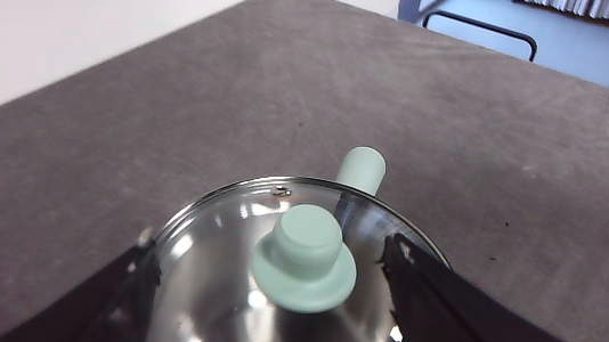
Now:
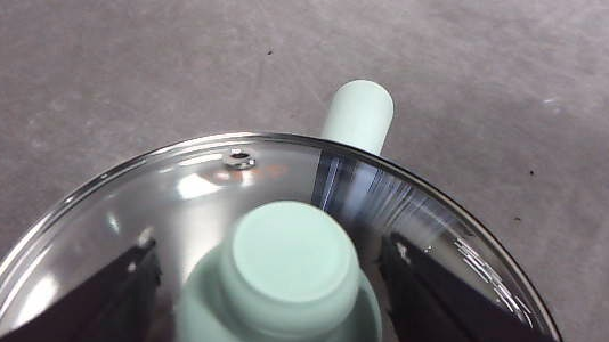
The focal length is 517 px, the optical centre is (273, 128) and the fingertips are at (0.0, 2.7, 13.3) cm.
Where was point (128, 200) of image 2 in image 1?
[223, 208]
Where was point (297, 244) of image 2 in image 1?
[312, 223]
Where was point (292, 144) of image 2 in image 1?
[314, 187]
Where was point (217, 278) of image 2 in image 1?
[272, 241]
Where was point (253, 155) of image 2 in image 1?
[289, 189]
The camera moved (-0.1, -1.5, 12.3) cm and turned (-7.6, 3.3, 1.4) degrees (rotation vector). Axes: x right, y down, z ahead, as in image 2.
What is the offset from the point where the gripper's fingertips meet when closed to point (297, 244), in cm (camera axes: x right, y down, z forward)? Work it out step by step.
In image 1: (312, 223)
Lens distortion: small
Without the rotation = (312, 223) rotated by (7.6, -3.3, -1.4) degrees = (283, 153)
Disparity in y = 153 - 244 = -91 px
Pixels from centre = 153 - 128 = 25 px
Depth = (focal length * move down - pixels from centre * move ahead) / disparity = (517 * (-1.5) - 25 * 12.3) / (-91) = (-775.5 - 307.5) / (-91) = -1083 / (-91) = 11.9 cm
Right of the camera = (x - centre x) * depth / focal length = (297 - 273) * 11.9 / 517 = 0.6 cm
Down from the camera = (y - centre y) * depth / focal length = (244 - 128) * 11.9 / 517 = 2.7 cm
Offset = (right, down, depth) - fingertips = (0.6, 2.7, 11.9) - (0.0, 2.7, 13.3) = (0.6, 0.0, -1.4) cm
Between the fingers? yes
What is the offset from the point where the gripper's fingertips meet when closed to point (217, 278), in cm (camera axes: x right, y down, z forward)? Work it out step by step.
In image 1: (272, 241)
Lens distortion: small
Without the rotation = (272, 241) rotated by (7.6, -3.3, -1.4) degrees = (244, 171)
Disparity in y = 171 - 278 = -107 px
Pixels from centre = 171 - 128 = 43 px
Depth = (focal length * move down - pixels from centre * move ahead) / disparity = (517 * (-1.5) - 43 * 12.3) / (-107) = (-775.5 - 528.9) / (-107) = -1304.4 / (-107) = 12.2 cm
Right of the camera = (x - centre x) * depth / focal length = (217 - 273) * 12.2 / 517 = -1.3 cm
Down from the camera = (y - centre y) * depth / focal length = (278 - 128) * 12.2 / 517 = 3.5 cm
Offset = (right, down, depth) - fingertips = (-1.3, 3.5, 12.2) - (0.0, 2.7, 13.3) = (-1.3, 0.8, -1.1) cm
Between the fingers? yes
